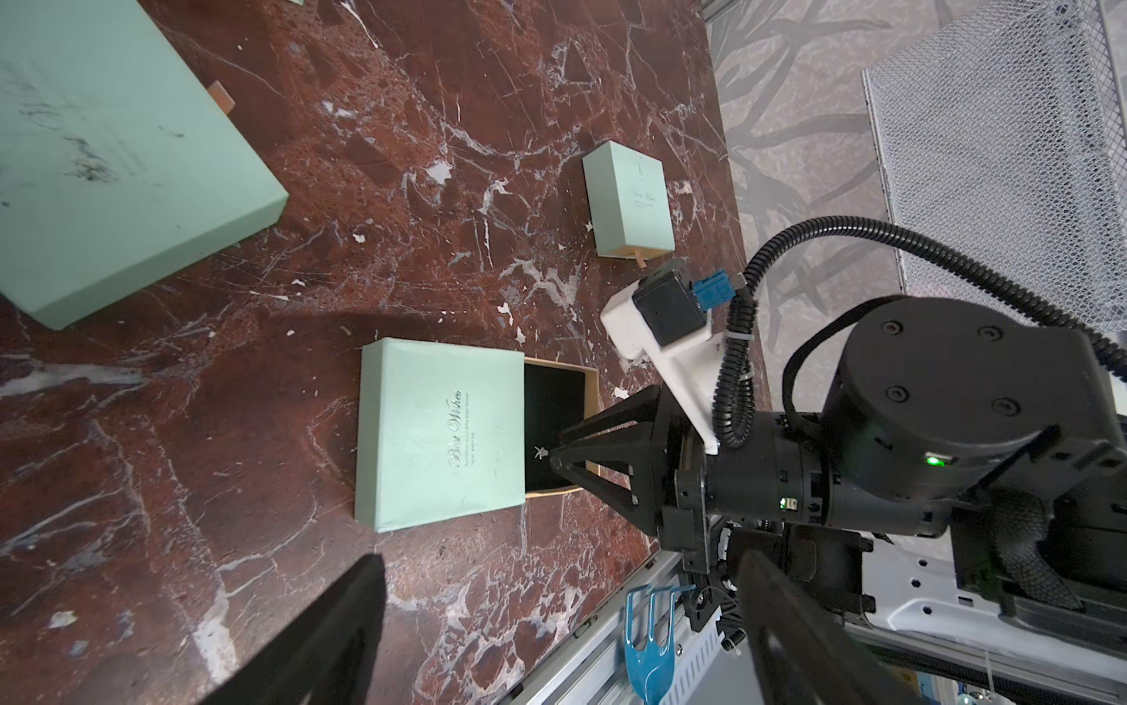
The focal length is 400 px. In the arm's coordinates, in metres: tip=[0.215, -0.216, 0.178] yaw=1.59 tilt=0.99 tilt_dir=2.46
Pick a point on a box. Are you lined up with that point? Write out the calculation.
Box: at (624, 174)
Spot straight below the gripper: (340, 505)
Offset right in the image ≈ 0.203 m
Offset up in the image ≈ 0.264 m
Image right, in the arm's axes = (cos(yaw), sin(yaw)) = (cos(1.59), sin(1.59)) = (-0.019, 1.000)
Image up, in the arm's axes = (-sin(yaw), cos(yaw)) = (-1.000, -0.019)
Move = offset right × image right + offset up × image up = 0.203 × (-0.019, 1.000) + 0.264 × (-1.000, -0.019) = (-0.268, 0.198) m
Target = tip + move = (0.215, -0.216) + (-0.268, 0.198) = (-0.053, -0.018) m
Distance to move = √((-0.268)² + 0.198²) = 0.333 m
Lined up (within 0.02 m)? 0.333 ≥ 0.02, so no
